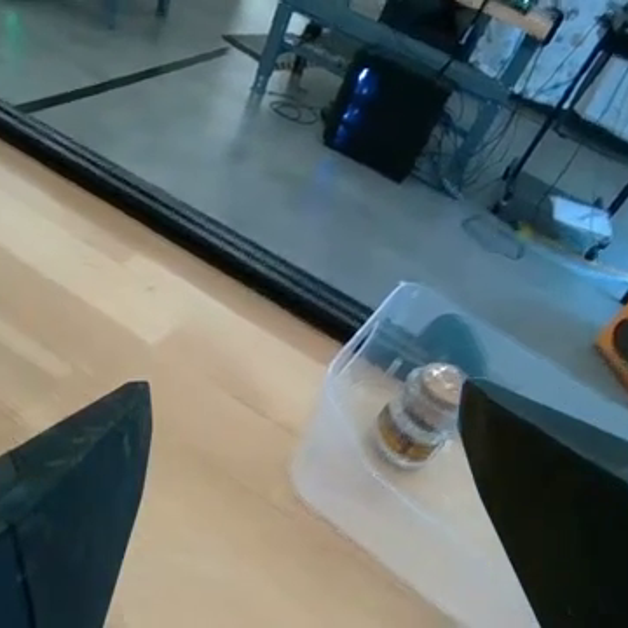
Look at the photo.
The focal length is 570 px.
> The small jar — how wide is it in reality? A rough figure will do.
4 centimetres
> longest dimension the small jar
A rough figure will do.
7 centimetres
